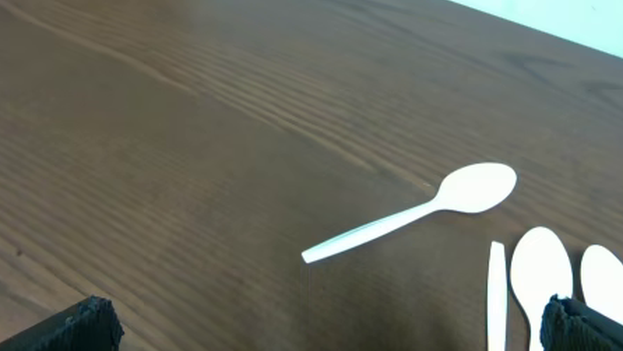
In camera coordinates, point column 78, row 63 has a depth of 38.6 cm.
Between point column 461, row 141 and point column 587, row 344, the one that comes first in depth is point column 587, row 344.
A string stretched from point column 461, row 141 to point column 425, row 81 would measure 8.7 cm.
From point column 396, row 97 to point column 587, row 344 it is 34.2 cm.
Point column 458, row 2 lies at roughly 56.4 cm from the camera.
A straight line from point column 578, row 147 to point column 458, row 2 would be 27.0 cm long.
